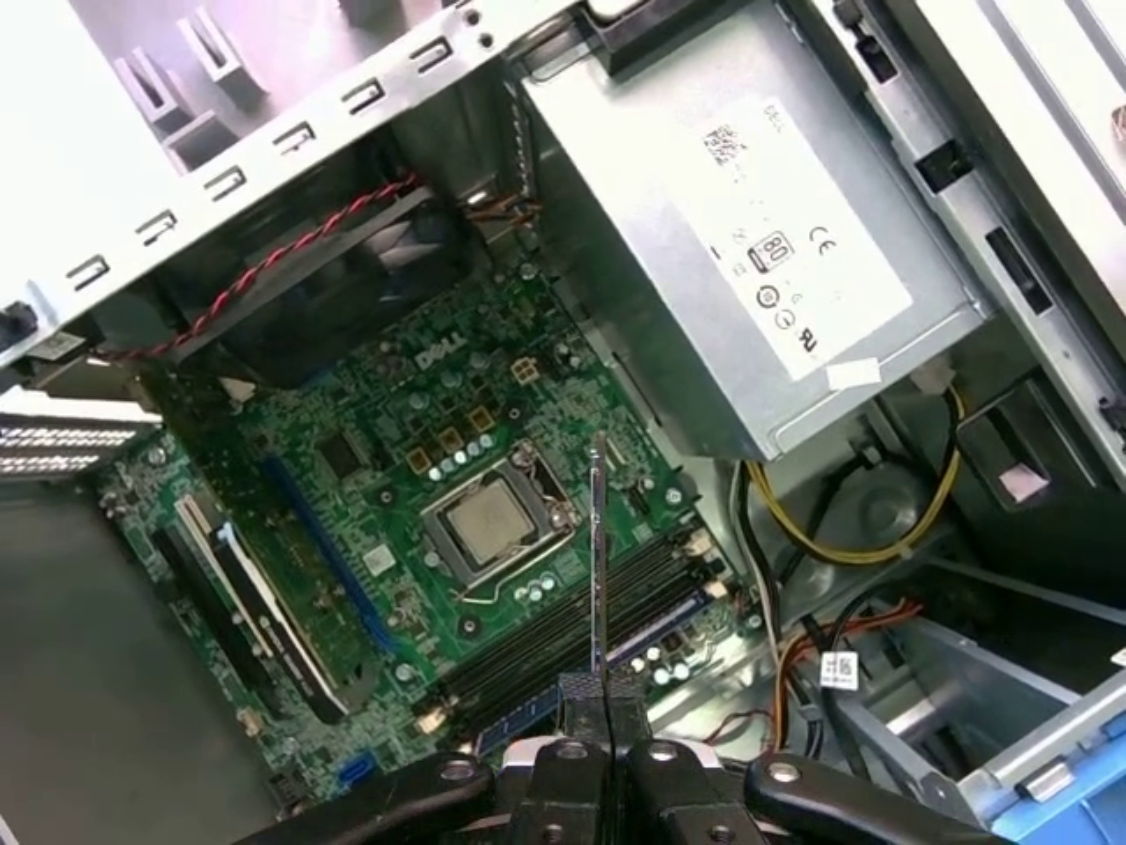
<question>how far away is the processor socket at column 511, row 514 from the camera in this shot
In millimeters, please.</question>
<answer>336 millimeters, roughly.</answer>
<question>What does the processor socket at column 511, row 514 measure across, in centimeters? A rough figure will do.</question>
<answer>Somewhere near 7 centimeters.</answer>
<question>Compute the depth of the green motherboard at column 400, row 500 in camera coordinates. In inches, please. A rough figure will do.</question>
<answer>13 inches from the camera.</answer>
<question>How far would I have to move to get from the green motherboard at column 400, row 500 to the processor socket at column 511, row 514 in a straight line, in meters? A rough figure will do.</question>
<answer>I'd say 0.06 meters.</answer>
